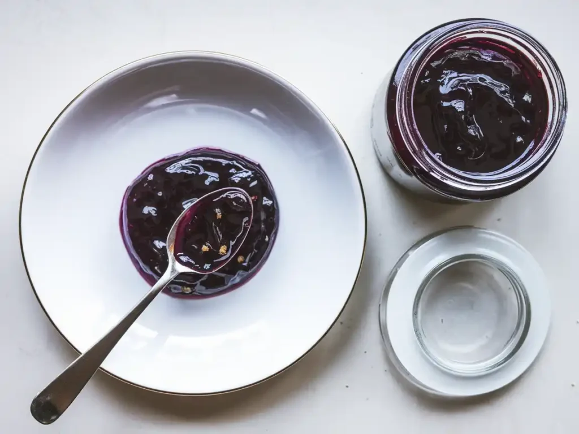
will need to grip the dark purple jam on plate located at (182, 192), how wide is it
8 cm.
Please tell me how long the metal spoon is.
14 cm.
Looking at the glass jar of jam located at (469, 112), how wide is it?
9 cm.
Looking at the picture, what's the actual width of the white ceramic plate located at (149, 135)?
17 cm.
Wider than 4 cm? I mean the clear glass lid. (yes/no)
Yes.
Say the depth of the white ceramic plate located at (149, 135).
43 cm.
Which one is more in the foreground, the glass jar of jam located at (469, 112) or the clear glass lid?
The glass jar of jam.
